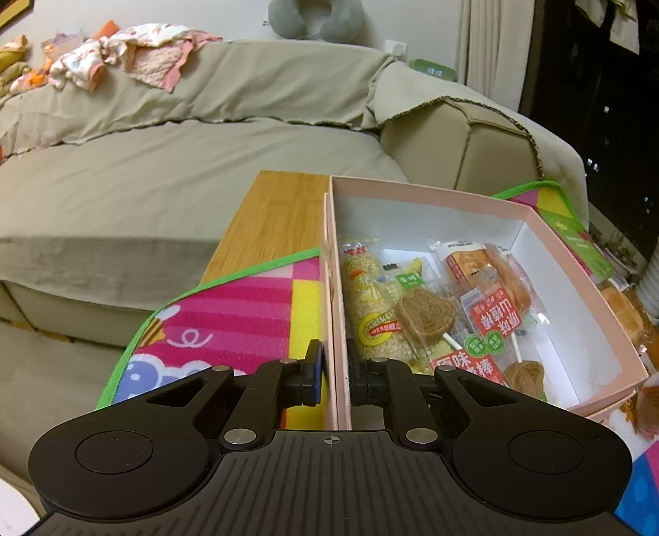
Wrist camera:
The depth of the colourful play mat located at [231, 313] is 19.7 cm.
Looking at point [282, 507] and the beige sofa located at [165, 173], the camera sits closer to point [282, 507].
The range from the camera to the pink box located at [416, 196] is 23.5 cm.
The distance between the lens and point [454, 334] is 16.3 cm.
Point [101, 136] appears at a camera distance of 76.3 cm.
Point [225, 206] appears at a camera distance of 46.5 cm.
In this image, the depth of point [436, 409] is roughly 8.1 cm.
